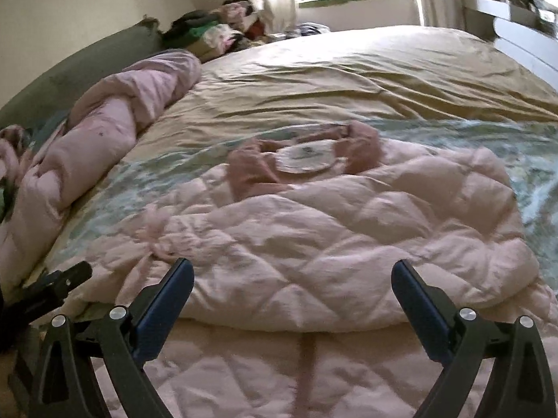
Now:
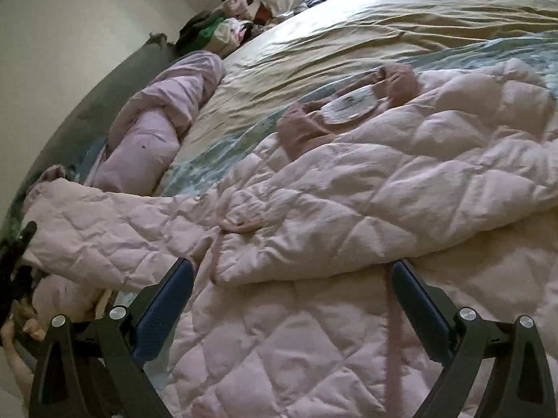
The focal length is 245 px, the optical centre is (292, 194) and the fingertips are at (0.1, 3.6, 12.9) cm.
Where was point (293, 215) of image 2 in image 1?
[223, 262]
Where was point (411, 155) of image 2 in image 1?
[352, 231]
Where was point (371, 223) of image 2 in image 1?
[295, 292]
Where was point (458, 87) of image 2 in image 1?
[419, 170]
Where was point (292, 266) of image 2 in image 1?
[212, 313]
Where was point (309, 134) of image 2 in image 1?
[257, 177]
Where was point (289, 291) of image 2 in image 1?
[207, 333]
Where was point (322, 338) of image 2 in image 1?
[233, 386]
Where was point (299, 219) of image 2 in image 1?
[227, 268]
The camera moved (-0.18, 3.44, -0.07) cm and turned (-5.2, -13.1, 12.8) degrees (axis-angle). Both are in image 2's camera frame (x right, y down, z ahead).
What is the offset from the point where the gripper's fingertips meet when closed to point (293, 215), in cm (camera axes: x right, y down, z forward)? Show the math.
Same point in image 1: (223, 262)
Lens distortion: too large to triangulate
Depth by eye ≈ 25.2 cm
Right of the camera = (x − centre x) × depth / focal length = (293 − 292) × 25.2 / 245 = 0.1 cm
Down from the camera = (y − centre y) × depth / focal length = (215 − 194) × 25.2 / 245 = 2.2 cm
From the fingertips = (right, down, depth) − fingertips = (0.1, 2.2, 25.2) − (0.1, 3.6, 12.9) = (0.0, -1.4, 12.3) cm
Would closing now pinch that exact spot? no
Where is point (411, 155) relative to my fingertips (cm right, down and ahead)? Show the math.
Same point in image 1: (352, 231)
Lens distortion: too large to triangulate
Depth by eye ≈ 21.8 cm
Right of the camera ≈ 11.6 cm
Down from the camera ≈ -3.8 cm
From the fingertips = (right, down, depth) − fingertips = (11.6, -3.8, 21.8) − (0.1, 3.6, 12.9) = (11.5, -7.4, 8.9) cm
Would closing now pinch that exact spot? no
